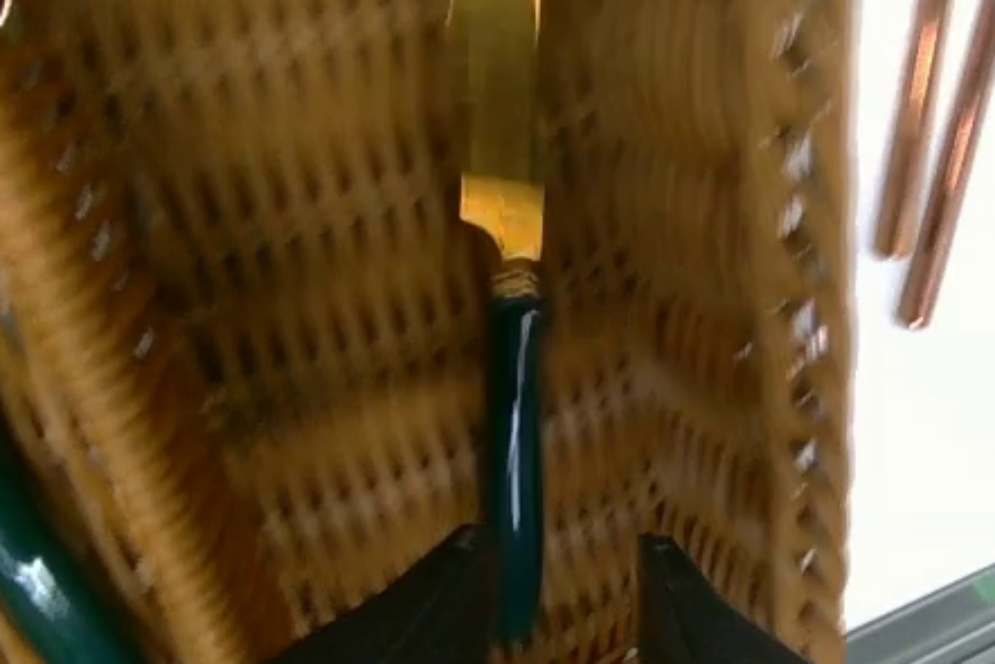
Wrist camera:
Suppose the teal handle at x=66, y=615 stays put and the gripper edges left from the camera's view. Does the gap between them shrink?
yes

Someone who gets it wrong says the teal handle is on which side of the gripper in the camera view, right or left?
right

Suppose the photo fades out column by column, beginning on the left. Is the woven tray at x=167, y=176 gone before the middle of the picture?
yes

